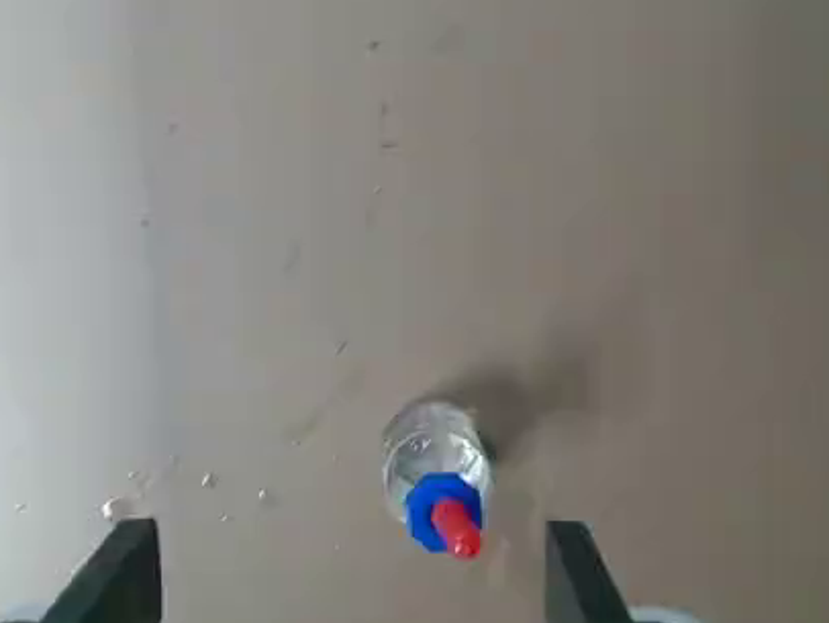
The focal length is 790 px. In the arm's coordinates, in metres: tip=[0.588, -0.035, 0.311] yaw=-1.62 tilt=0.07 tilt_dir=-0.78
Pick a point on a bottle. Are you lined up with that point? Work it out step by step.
Bottle: at (435, 472)
Where the gripper would land: (364, 324)
Error right in the image ≈ 0.033 m
Error up in the image ≈ -0.057 m
Image right, in the arm's axes = (cos(yaw), sin(yaw)) = (cos(-1.62), sin(-1.62)) = (-0.049, -0.999)
Image up, in the arm's axes = (-sin(yaw), cos(yaw)) = (0.999, -0.049)
Move = error right · image right + error up · image up = 0.033 · (-0.049, -0.999) + (-0.057) · (0.999, -0.049) = (-0.059, -0.030) m
Target = tip + move = (0.588, -0.035) + (-0.059, -0.030) = (0.529, -0.065) m
Distance to move = √((-0.059)² + (-0.030)²) = 0.066 m
Lined up (within 0.02 m)? 0.066 ≥ 0.02, so no
